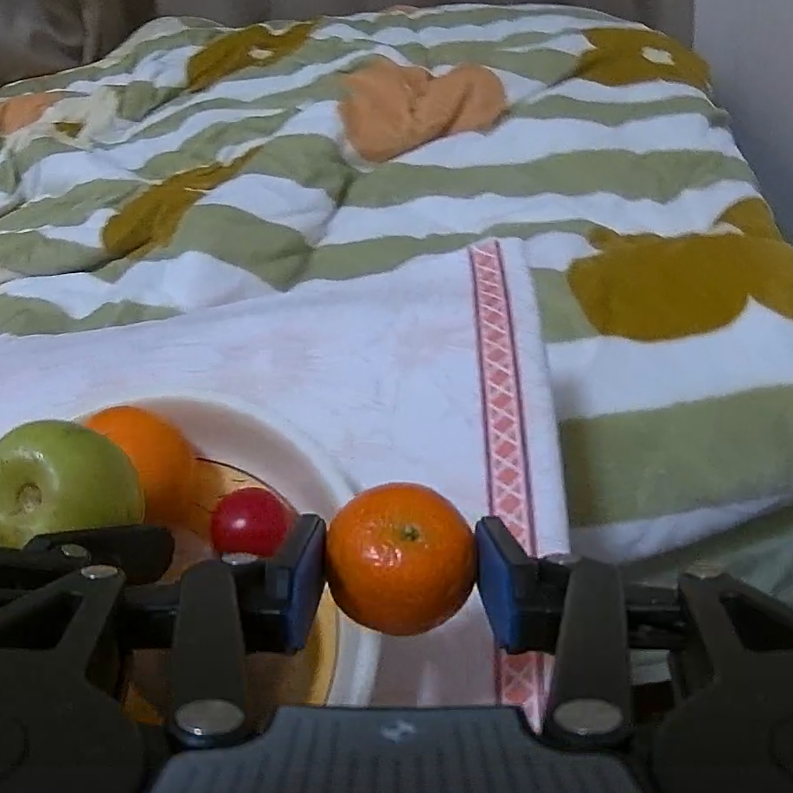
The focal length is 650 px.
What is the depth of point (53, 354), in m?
0.35
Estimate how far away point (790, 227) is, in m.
0.84
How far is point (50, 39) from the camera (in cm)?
114.2
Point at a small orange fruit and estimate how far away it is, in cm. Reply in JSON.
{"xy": [400, 550], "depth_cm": 12.9}
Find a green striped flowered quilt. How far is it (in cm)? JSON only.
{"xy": [208, 163], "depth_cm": 80.1}
